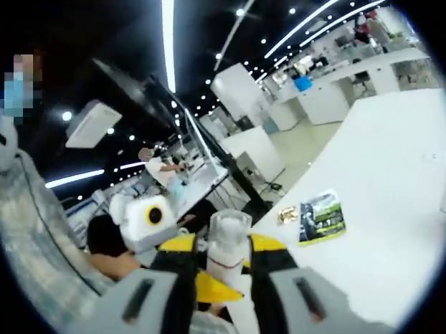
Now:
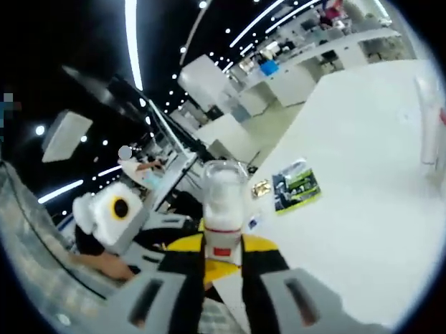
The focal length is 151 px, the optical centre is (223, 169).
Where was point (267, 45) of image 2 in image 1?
[300, 59]
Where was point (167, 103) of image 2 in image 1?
[198, 107]
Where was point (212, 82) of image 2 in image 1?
[245, 92]
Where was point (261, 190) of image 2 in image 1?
[287, 217]
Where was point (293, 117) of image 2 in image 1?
[322, 137]
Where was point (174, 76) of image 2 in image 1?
[208, 81]
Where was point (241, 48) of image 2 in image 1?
[275, 60]
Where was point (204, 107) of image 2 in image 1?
[235, 116]
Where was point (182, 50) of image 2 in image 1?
[217, 56]
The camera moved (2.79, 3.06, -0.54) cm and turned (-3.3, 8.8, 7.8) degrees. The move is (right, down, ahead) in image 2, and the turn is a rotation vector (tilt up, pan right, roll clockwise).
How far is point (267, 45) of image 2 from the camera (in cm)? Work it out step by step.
Match in image 1: (300, 59)
Lens distortion: too large to triangulate
Depth ≈ 365.3 cm
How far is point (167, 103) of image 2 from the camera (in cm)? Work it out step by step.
Match in image 1: (198, 107)
Lens distortion: too large to triangulate
Depth ≈ 486.0 cm
